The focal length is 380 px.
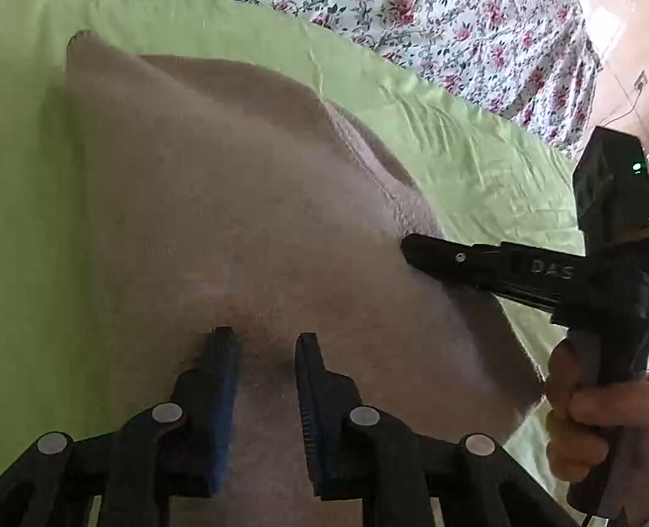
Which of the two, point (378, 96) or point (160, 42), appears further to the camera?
point (378, 96)

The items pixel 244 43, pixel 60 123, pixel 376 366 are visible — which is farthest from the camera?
pixel 244 43

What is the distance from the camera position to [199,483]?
2.48 inches

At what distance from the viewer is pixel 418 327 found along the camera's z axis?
0.184 metres

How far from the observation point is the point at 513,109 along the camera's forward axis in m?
0.711

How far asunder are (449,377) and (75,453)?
0.550 ft

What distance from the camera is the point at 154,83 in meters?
0.177

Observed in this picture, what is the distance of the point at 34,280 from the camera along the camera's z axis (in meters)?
0.136

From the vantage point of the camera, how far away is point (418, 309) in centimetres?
19.1

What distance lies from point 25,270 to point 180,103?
0.115 m

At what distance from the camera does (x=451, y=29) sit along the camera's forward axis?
524 mm

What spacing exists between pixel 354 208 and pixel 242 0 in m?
0.394

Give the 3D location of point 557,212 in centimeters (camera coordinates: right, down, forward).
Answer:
(40.0, -7.9, 55.8)

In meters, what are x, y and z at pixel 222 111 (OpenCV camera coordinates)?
(-0.055, -0.084, 0.193)

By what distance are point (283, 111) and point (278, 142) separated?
4.0cm

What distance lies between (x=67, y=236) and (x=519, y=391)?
26.9 centimetres

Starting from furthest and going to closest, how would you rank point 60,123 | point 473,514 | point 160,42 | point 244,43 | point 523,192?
point 523,192 > point 244,43 > point 160,42 > point 60,123 > point 473,514

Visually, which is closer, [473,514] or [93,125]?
[473,514]

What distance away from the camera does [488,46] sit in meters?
0.583

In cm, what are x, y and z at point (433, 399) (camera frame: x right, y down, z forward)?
(5.3, 6.4, 16.9)

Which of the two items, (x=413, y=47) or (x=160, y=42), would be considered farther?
(x=413, y=47)

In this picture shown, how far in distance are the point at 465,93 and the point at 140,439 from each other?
751 mm

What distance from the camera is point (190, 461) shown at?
0.216 feet
